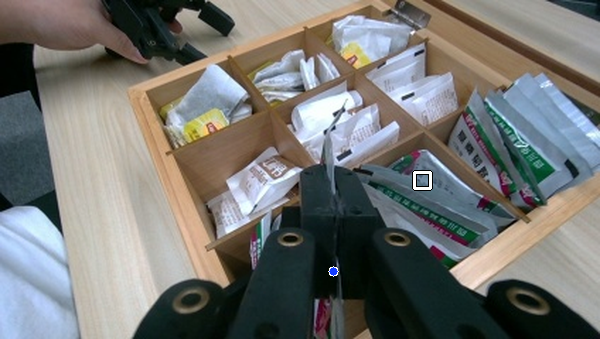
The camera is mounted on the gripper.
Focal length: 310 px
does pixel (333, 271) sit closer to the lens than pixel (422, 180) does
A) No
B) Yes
B
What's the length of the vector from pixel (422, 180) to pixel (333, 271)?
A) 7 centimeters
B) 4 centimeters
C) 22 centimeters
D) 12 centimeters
D
